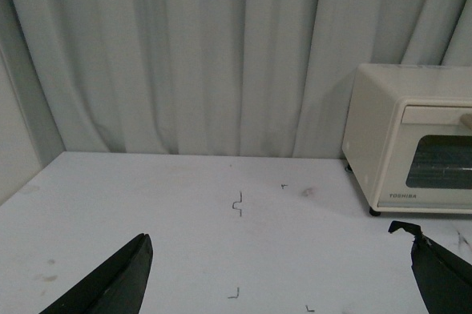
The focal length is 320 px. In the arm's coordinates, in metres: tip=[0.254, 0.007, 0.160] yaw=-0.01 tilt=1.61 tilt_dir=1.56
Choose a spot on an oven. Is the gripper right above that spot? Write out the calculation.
Oven: at (427, 143)
Spot straight below the gripper: below the picture
Offset right in the picture ~ 0.238 m
Offset up in the picture ~ 0.314 m
Picture right, in the arm's axes = (cos(yaw), sin(yaw)) = (cos(-0.01), sin(-0.01)) = (1.000, -0.010)
Picture up, in the arm's axes = (-sin(yaw), cos(yaw)) = (0.010, 1.000)
Move = offset right * picture right + offset up * picture up = 0.238 * (1.000, -0.010) + 0.314 * (0.010, 1.000) = (0.241, 0.312) m
Target = tip + move = (0.254, 0.007) + (0.241, 0.312) = (0.495, 0.319) m
Distance to move = sqrt(0.241**2 + 0.312**2) = 0.394 m
Lined up (within 0.02 m)? 0.394 >= 0.02, so no
